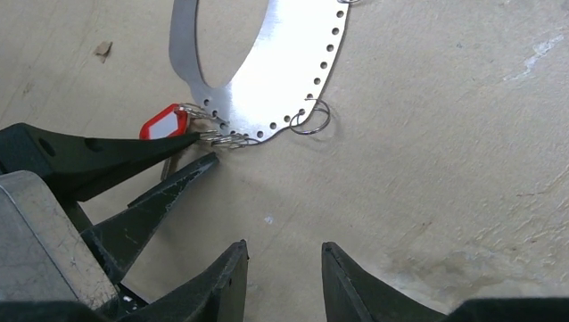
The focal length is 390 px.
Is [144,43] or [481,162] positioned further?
[144,43]

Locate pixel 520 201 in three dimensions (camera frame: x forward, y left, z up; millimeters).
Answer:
(182, -113, -19)

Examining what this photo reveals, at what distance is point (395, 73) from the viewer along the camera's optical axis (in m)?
0.206

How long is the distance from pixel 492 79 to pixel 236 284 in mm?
156

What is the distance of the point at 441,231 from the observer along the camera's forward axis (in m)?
0.195

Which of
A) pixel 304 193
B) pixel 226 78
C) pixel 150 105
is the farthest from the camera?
pixel 150 105

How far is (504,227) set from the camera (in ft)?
0.606

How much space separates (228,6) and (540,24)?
0.561 ft

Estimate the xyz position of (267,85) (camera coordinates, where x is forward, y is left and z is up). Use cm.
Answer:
(23.4, 1.0, 4.5)

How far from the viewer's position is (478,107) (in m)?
0.191

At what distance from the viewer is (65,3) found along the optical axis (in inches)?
11.79

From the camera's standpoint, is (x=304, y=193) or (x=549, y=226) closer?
(x=549, y=226)

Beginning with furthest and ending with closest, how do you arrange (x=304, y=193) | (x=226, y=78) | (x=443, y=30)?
(x=226, y=78)
(x=304, y=193)
(x=443, y=30)

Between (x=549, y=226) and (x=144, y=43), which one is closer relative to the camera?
(x=549, y=226)

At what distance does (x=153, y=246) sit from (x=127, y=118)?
0.300ft

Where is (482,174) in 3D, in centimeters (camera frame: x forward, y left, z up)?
(18.9, -9.8, -0.7)

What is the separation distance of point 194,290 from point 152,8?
0.229 metres

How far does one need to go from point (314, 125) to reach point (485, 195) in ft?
0.317

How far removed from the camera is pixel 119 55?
10.95 inches

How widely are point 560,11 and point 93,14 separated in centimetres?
29.3

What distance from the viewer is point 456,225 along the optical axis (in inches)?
7.58

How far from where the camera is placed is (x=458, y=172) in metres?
0.193

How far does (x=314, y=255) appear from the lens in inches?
8.67
